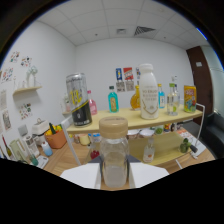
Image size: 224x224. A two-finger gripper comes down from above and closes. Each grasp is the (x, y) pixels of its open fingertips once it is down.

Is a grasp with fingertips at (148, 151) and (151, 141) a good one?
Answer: Yes

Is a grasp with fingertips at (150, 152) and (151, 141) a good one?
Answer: Yes

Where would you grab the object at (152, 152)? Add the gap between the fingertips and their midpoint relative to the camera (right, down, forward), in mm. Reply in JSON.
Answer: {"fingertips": [[141, 146], [158, 148]], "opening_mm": 60, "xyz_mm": [122, 113, 248]}

